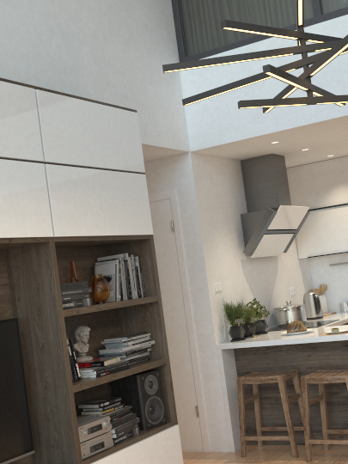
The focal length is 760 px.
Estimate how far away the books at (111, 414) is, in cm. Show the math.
Edge pixels: (76, 416), (132, 408)
Actual span ~ 32.7 cm
Span in the image = sqrt((132 - 76)**2 + (416 - 408)**2) = 57 px
Distance = focal length * actual span / span in the image = 760 * 32.7 / 57 = 436.0 cm
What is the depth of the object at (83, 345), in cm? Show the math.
Edge pixels: (81, 325), (83, 361)
Actual span ~ 20.8 cm
Span in the image = sqrt((83 - 81)**2 + (361 - 325)**2) = 36 px
Distance = focal length * actual span / span in the image = 760 * 20.8 / 36 = 439.1 cm
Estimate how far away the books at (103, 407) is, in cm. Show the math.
Edge pixels: (81, 410), (121, 402)
Actual span ~ 23.4 cm
Span in the image = sqrt((121 - 81)**2 + (410 - 402)**2) = 41 px
Distance = focal length * actual span / span in the image = 760 * 23.4 / 41 = 433.8 cm
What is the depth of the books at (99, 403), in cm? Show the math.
Edge pixels: (78, 407), (121, 400)
Actual span ~ 25.3 cm
Span in the image = sqrt((121 - 78)**2 + (407 - 400)**2) = 44 px
Distance = focal length * actual span / span in the image = 760 * 25.3 / 44 = 437.0 cm
